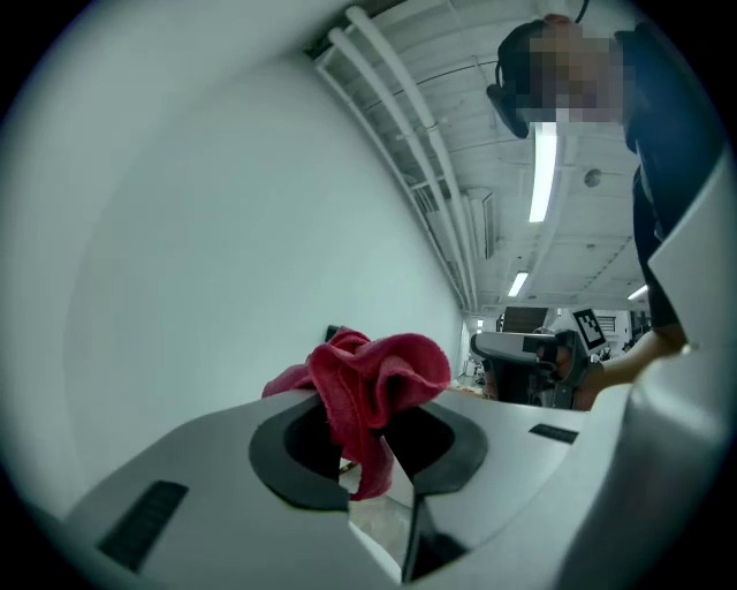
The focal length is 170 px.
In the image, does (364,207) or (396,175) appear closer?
(364,207)

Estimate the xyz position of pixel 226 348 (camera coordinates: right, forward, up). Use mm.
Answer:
(-481, 502, -187)

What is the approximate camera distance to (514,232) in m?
1.812

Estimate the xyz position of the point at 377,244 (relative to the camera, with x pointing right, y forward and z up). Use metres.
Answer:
(0.093, 1.193, 0.355)

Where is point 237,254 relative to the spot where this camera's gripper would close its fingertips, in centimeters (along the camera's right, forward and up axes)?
(-45.7, 42.4, 20.1)

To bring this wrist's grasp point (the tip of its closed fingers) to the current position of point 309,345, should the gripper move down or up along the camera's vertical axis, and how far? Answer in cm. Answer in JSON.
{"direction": "down", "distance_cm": 18.0}

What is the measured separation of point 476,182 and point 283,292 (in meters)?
2.038

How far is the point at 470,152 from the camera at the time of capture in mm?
1181

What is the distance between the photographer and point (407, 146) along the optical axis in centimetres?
130.0

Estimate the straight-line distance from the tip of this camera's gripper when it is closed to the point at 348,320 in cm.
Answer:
88.1

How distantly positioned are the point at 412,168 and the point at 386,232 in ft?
2.857

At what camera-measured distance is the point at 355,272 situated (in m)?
1.023

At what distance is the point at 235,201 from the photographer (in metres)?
0.504

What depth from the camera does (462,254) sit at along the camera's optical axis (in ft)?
7.255

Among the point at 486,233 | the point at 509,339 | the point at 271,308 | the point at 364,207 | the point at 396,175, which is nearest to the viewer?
the point at 509,339

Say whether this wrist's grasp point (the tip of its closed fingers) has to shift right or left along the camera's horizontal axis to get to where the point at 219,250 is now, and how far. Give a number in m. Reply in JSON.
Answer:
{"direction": "left", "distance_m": 0.498}

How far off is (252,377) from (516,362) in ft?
2.525

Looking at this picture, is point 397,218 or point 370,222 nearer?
point 370,222

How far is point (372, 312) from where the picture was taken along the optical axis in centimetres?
115.9

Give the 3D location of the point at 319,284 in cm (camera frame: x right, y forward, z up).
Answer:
(-21.4, 82.6, 5.5)

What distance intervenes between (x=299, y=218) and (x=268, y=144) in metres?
0.370

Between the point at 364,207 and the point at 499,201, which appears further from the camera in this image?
the point at 499,201

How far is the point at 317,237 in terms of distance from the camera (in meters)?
0.805

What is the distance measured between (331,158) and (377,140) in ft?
1.681

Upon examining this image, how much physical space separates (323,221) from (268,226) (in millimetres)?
287

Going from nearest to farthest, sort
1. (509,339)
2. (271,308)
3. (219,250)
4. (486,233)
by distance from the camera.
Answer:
1. (509,339)
2. (219,250)
3. (271,308)
4. (486,233)

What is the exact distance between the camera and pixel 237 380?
1.712ft
